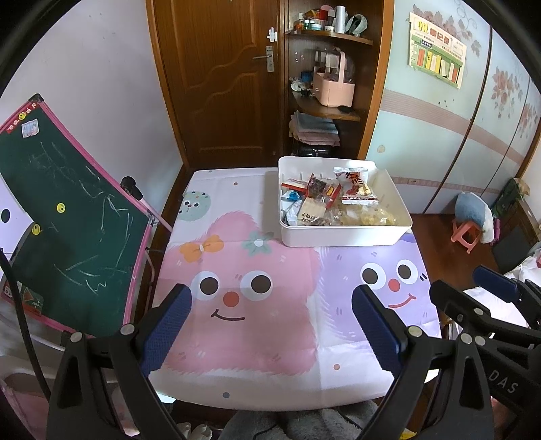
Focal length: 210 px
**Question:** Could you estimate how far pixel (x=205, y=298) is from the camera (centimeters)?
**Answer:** ~41.0 cm.

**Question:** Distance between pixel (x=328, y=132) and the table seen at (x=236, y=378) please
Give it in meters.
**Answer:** ~1.325 m.

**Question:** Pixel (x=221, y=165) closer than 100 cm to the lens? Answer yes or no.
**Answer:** No.

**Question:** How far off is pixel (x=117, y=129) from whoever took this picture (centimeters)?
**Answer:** ~79.0 cm.

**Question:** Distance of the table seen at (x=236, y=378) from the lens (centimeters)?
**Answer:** ~31.0 cm.

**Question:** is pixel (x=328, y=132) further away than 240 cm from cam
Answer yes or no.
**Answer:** No.

